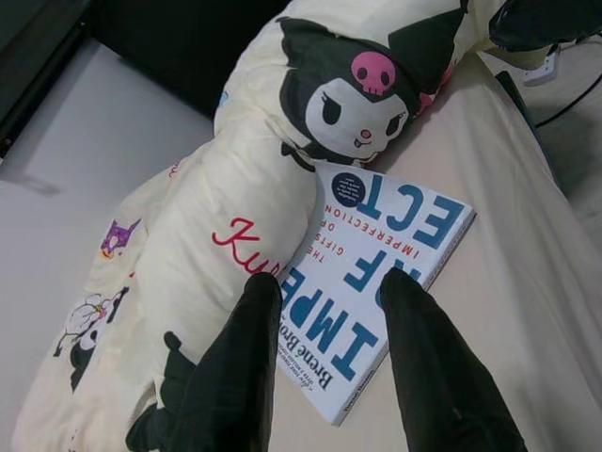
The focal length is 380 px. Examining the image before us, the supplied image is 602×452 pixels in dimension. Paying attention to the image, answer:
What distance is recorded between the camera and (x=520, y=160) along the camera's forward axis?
0.35 metres

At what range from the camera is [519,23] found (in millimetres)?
186

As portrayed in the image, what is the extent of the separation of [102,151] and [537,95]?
40.35 inches

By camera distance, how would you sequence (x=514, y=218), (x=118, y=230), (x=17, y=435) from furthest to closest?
(x=118, y=230) > (x=17, y=435) > (x=514, y=218)

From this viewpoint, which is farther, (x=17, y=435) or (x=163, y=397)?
(x=17, y=435)

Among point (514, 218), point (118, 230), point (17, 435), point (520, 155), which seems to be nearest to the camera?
point (514, 218)

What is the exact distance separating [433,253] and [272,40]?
274 mm

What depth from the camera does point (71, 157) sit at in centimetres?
90.5

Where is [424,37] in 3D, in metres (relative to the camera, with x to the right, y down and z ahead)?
(0.103, -0.159, 0.327)

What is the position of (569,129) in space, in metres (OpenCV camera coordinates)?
(0.525, -0.187, 0.758)

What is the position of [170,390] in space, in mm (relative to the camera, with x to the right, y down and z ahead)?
(-125, 155, 358)

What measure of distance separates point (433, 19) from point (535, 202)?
6.97 inches

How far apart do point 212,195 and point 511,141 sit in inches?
10.99

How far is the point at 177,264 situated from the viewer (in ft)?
1.16

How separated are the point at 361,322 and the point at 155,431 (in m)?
0.24

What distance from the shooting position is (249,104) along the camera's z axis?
1.195ft

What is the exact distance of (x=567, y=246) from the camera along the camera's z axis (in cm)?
33.2

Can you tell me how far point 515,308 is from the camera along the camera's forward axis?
24.7 centimetres

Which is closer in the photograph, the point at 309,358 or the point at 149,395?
the point at 309,358

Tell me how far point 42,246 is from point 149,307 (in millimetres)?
602

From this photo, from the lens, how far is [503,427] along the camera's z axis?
6.1 cm

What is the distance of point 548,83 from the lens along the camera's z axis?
2.705ft
